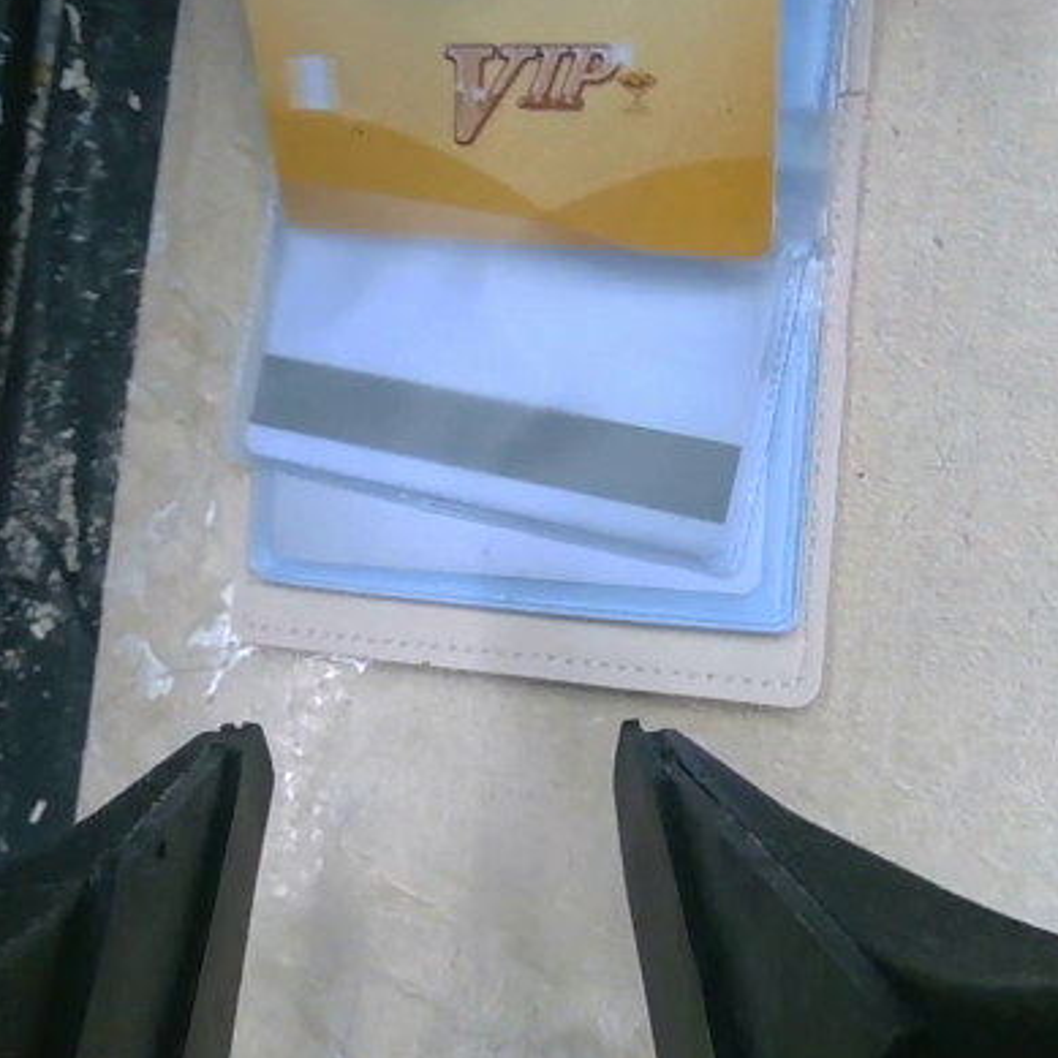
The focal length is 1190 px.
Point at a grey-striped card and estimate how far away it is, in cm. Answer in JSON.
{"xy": [493, 439], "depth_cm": 20.2}
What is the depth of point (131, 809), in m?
0.11
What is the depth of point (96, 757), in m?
0.23
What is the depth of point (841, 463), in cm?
19.7
